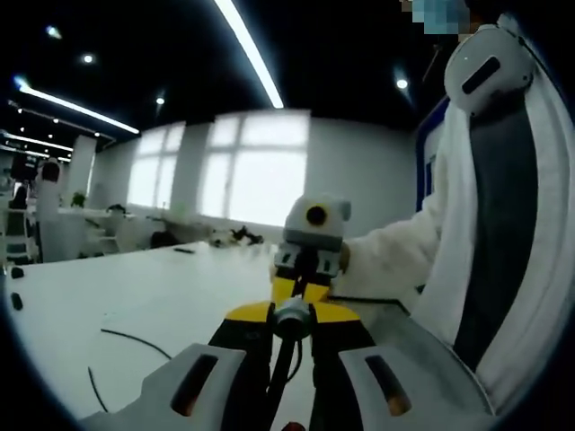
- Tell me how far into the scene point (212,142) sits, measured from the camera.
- approximately 110.2 in
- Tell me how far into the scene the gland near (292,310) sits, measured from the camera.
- approximately 3.7 in
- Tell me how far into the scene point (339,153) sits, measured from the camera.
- approximately 99.0 in
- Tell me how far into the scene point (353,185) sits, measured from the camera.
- approximately 97.6 in
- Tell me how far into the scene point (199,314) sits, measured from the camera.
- approximately 20.5 in
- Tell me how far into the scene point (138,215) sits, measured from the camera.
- approximately 119.1 in
